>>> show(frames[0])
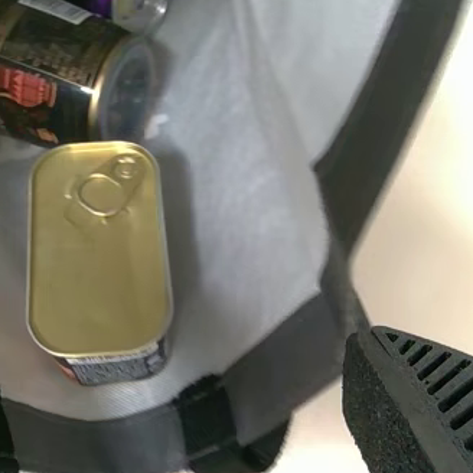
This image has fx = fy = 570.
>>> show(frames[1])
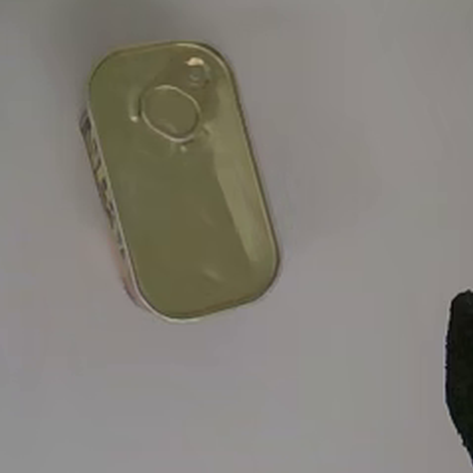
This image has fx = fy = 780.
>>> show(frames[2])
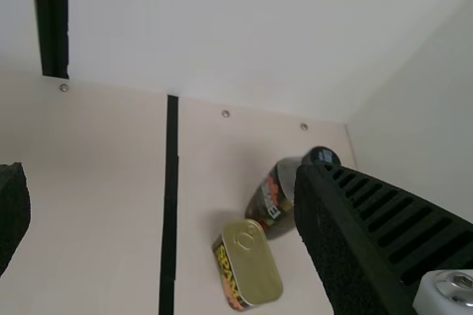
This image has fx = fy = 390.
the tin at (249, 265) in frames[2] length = 10.0 cm
